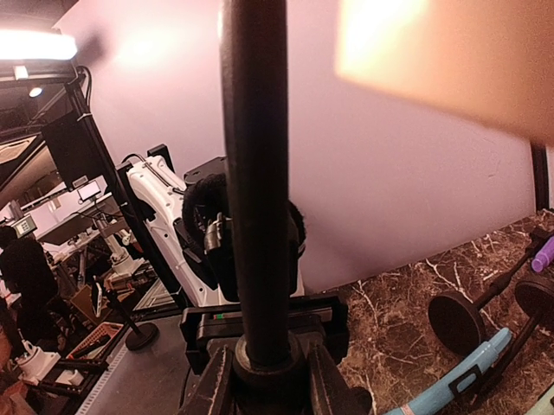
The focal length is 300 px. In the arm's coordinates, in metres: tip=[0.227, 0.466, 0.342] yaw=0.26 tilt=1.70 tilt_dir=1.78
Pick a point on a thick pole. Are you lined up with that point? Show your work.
Thick pole: at (253, 51)
Where the gripper would land if lowered vertically: below the picture
Gap right in the picture ≈ 0.030 m
Gap up in the picture ≈ -0.019 m, ignoring height (the point only appears above the landing spot because of the viewpoint)
Picture right, in the arm's axes = (cos(yaw), sin(yaw)) = (cos(0.26), sin(0.26)) = (0.966, 0.257)
Picture up, in the arm's axes = (-sin(yaw), cos(yaw)) = (-0.257, 0.966)
Move = gap right · picture right + gap up · picture up = 0.030 · (0.966, 0.257) + (-0.019) · (-0.257, 0.966) = (0.034, -0.011) m
New position = tip + move = (0.227, 0.466) + (0.034, -0.011) = (0.261, 0.455) m
Length of the move = √(0.034² + (-0.011)²) = 0.036 m
Lined up (within 0.02 m)? 0.036 ≥ 0.02, so no
